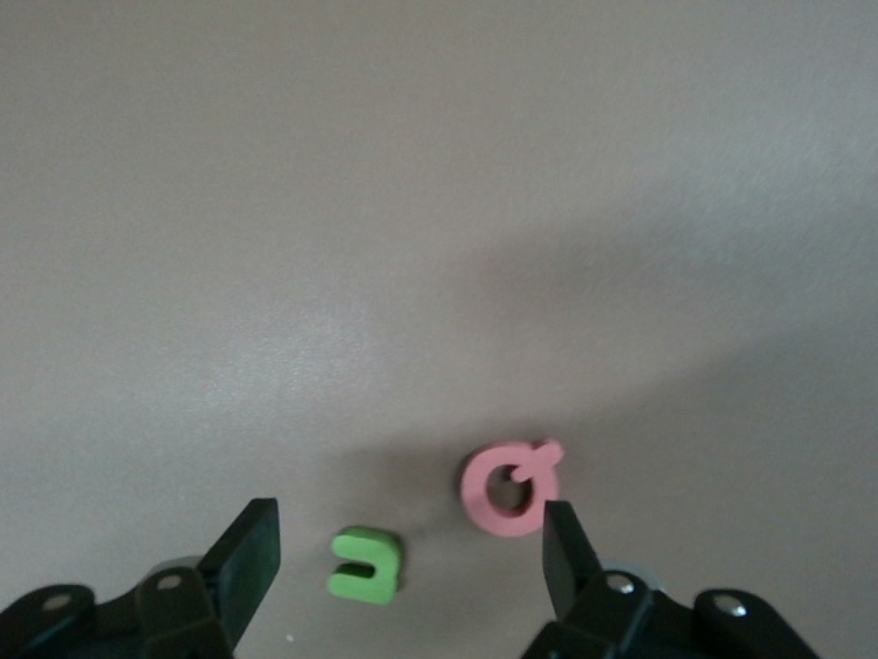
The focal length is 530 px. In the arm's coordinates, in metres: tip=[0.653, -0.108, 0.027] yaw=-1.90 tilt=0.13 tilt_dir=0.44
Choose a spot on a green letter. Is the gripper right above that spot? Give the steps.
Green letter: at (368, 566)
Going straight down, the gripper lands at: (422, 505)
Error right in the image ≈ -0.022 m
Error up in the image ≈ -0.023 m
Image right, in the arm's axes = (cos(yaw), sin(yaw)) = (cos(-1.90), sin(-1.90)) = (-0.323, -0.946)
Image up, in the arm's axes = (-sin(yaw), cos(yaw)) = (0.946, -0.323)
Move = error right × image right + error up × image up = -0.022 × (-0.323, -0.946) + (-0.023) × (0.946, -0.323) = (-0.015, 0.028) m
Target = tip + move = (0.653, -0.108) + (-0.015, 0.028) = (0.638, -0.080) m
Length of the move = √((-0.015)² + 0.028²) = 0.032 m
Lined up (within 0.02 m)? 0.032 ≥ 0.02, so no
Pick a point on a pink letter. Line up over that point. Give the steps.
Pink letter: at (509, 488)
Going straight down, the gripper lands at: (422, 505)
Error right in the image ≈ 0.031 m
Error up in the image ≈ 0.008 m
Image right, in the arm's axes = (cos(yaw), sin(yaw)) = (cos(-1.90), sin(-1.90)) = (-0.323, -0.946)
Image up, in the arm's axes = (-sin(yaw), cos(yaw)) = (0.946, -0.323)
Move = error right × image right + error up × image up = 0.031 × (-0.323, -0.946) + 0.008 × (0.946, -0.323) = (-0.002, -0.032) m
Target = tip + move = (0.653, -0.108) + (-0.002, -0.032) = (0.651, -0.140) m
Length of the move = √((-0.002)² + (-0.032)²) = 0.032 m
Lined up before the move (within 0.02 m)? 0.032 ≥ 0.02, so no
